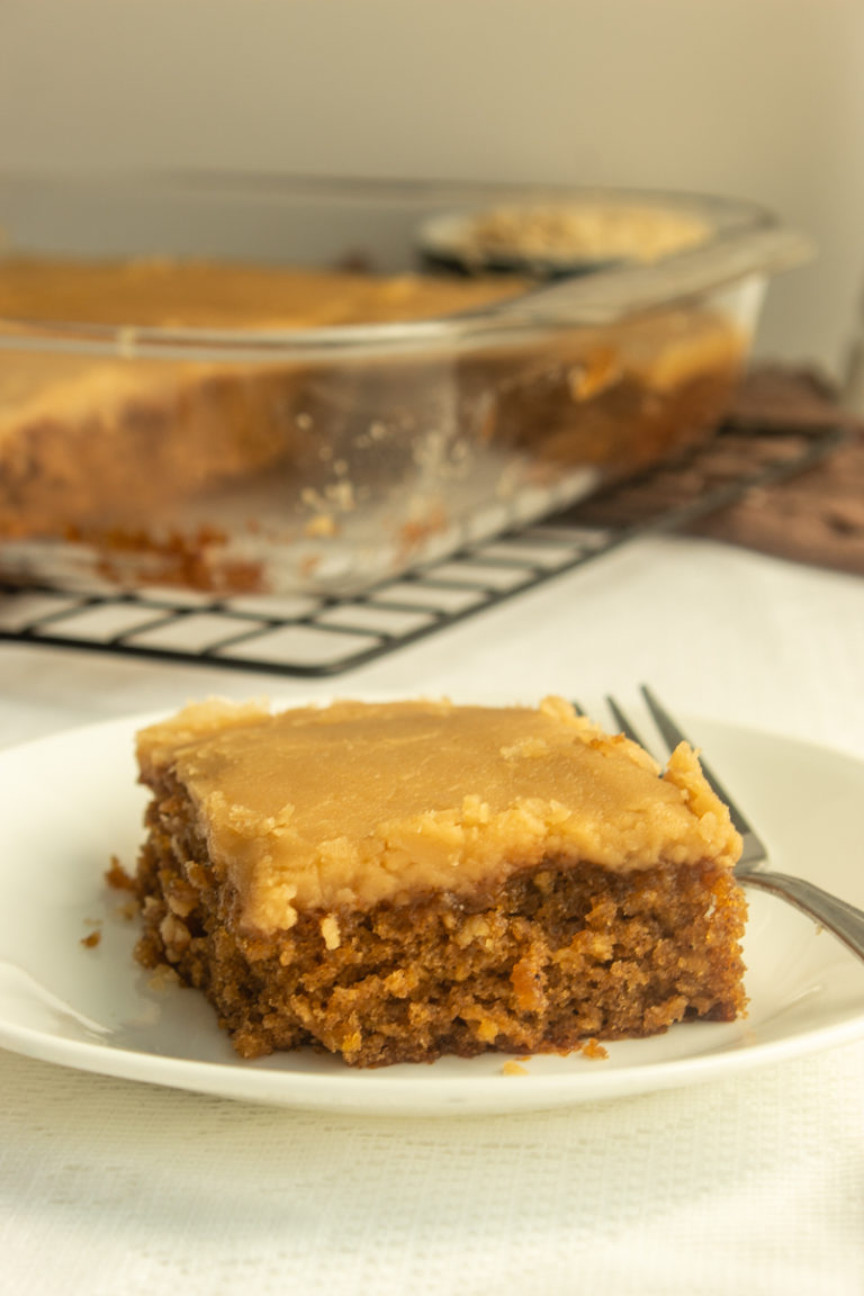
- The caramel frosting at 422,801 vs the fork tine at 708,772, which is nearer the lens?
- the caramel frosting
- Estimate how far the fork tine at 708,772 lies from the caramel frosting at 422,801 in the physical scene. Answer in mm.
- ~69 millimetres
